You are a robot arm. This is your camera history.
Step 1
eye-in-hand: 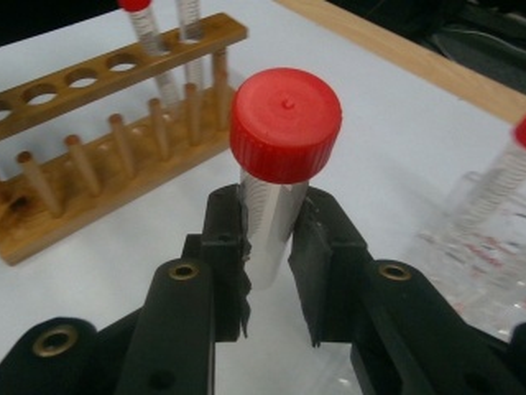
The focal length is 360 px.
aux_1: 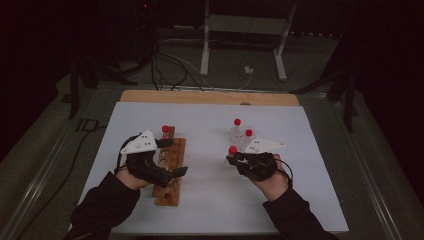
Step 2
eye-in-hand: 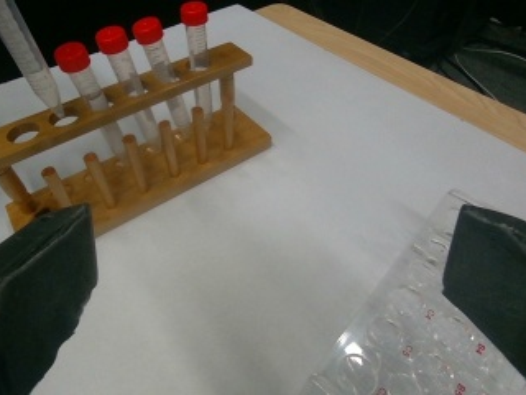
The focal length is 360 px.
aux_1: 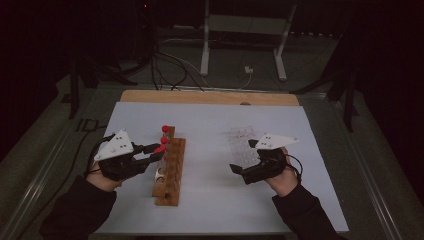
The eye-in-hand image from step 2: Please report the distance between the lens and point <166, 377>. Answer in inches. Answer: That's 8.7 inches.
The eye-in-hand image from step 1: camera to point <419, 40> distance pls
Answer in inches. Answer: It's roughly 63.3 inches from the lens.
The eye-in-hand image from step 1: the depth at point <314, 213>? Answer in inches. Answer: 3.6 inches from the camera.
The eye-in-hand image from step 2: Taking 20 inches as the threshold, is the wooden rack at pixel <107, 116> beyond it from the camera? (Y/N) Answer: N
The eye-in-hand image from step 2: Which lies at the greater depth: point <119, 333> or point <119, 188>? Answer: Probably point <119, 188>.
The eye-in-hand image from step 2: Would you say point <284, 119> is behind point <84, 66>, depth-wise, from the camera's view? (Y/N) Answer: Y
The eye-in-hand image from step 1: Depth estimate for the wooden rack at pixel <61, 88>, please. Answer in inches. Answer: That's 8.9 inches.
